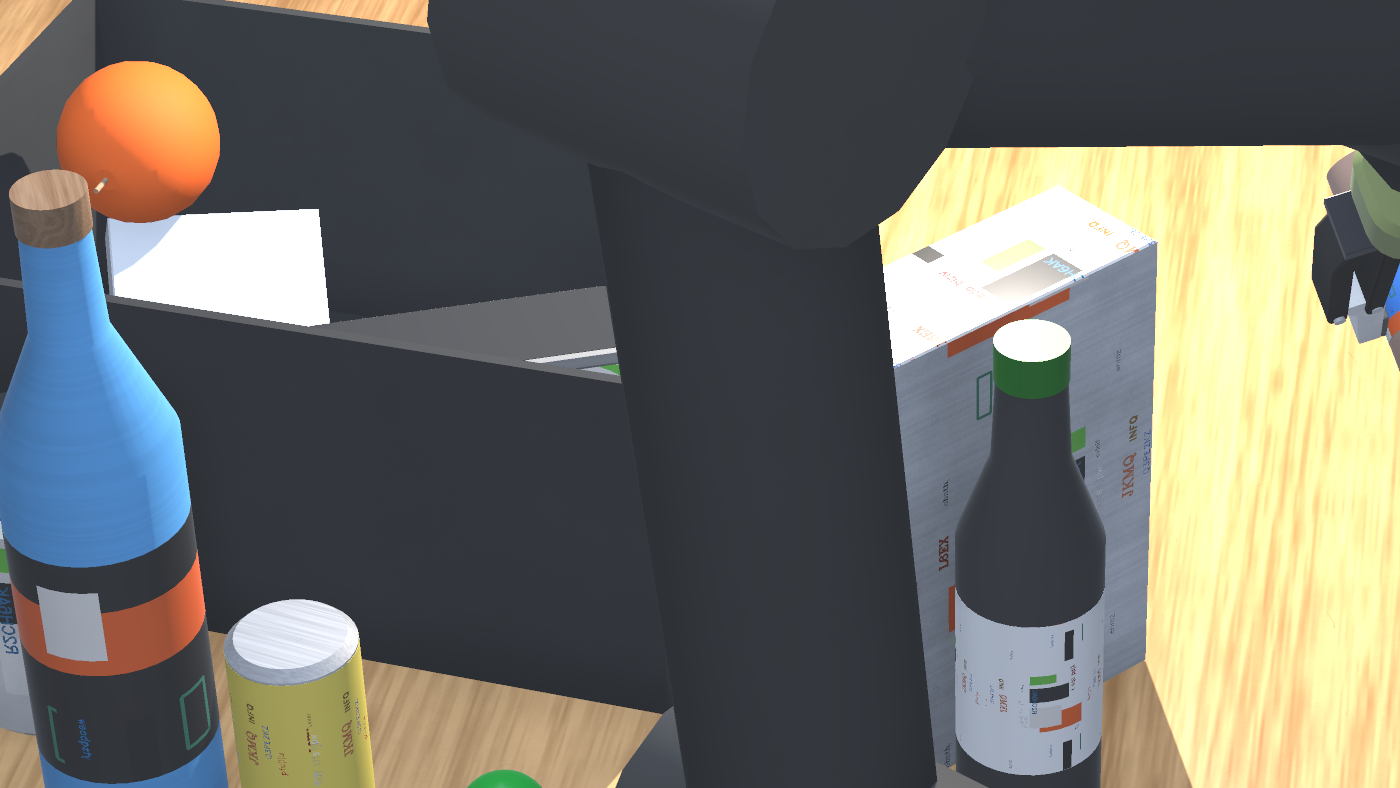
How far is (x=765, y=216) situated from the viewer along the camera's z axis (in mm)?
1119

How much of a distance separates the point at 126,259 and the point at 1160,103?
77.8 centimetres

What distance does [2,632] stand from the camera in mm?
1719

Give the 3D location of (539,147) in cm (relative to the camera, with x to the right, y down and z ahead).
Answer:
(-7.6, -11.7, 192.8)

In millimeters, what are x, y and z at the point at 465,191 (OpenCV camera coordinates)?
(-113, -98, 1956)

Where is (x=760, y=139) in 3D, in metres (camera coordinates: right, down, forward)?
(0.016, -0.069, 1.105)

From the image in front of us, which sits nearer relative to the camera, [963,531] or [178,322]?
[963,531]

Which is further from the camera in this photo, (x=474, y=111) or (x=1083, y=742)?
(x=474, y=111)

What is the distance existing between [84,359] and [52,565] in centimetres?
8.8

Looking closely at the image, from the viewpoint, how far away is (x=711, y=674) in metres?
1.284

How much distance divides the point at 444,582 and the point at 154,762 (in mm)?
160

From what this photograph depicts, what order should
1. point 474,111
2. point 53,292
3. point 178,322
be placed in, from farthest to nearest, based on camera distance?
point 474,111 > point 178,322 > point 53,292

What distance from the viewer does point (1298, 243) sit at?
6.720ft

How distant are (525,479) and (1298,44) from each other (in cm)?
54.9

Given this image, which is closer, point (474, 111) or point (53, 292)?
point (53, 292)

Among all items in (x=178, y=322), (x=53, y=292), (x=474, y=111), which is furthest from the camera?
(x=474, y=111)

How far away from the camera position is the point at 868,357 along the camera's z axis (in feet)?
3.997

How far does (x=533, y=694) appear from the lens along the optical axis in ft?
5.798

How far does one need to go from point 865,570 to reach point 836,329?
0.096 meters

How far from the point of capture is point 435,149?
1948 mm

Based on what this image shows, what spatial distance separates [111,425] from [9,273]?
361 mm

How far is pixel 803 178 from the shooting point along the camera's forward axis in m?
1.127

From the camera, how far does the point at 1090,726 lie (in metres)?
1.647
